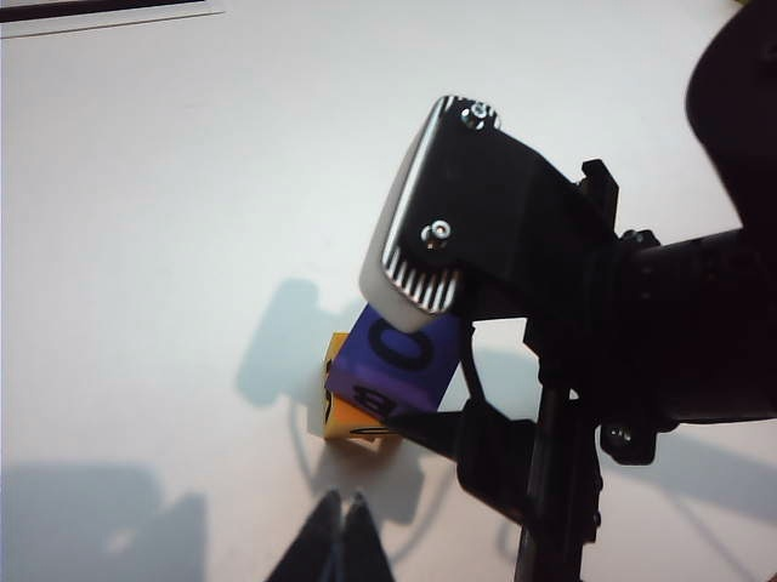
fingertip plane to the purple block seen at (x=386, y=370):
13.9 centimetres.
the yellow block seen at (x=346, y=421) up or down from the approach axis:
Down.
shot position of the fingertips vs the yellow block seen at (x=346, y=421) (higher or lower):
Lower.
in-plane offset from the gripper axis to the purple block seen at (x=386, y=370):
Right: 0.2 centimetres, then down: 7.4 centimetres.
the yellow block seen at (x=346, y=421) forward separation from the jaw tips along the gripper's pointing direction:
15.8 centimetres.
